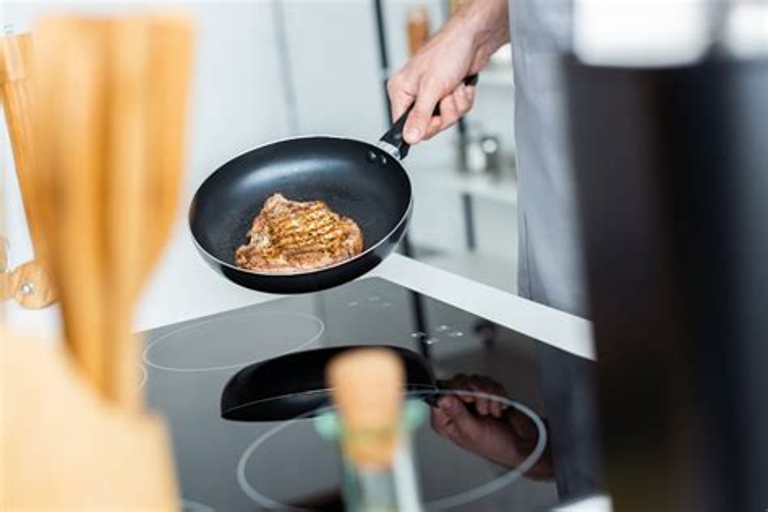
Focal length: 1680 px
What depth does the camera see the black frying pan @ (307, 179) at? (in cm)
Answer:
~179.3 centimetres.
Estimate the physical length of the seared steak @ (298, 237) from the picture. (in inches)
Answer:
~5.0 inches.
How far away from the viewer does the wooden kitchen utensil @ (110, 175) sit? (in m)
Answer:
~0.971 metres.
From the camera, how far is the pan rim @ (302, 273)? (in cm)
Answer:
~157.8 centimetres.
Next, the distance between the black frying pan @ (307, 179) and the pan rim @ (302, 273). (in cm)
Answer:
~23.7 centimetres.
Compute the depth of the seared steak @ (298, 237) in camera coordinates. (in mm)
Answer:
~1648 millimetres.
